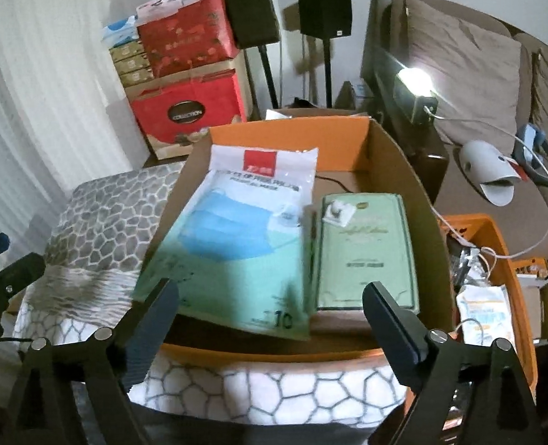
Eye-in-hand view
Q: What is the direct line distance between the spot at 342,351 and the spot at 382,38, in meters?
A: 1.080 m
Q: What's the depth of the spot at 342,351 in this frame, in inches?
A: 8.6 in
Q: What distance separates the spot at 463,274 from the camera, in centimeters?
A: 30.1 cm
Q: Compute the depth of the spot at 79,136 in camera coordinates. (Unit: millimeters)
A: 505 mm
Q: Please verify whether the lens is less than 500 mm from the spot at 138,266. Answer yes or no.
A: yes
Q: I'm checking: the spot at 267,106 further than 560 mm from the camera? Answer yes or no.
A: yes
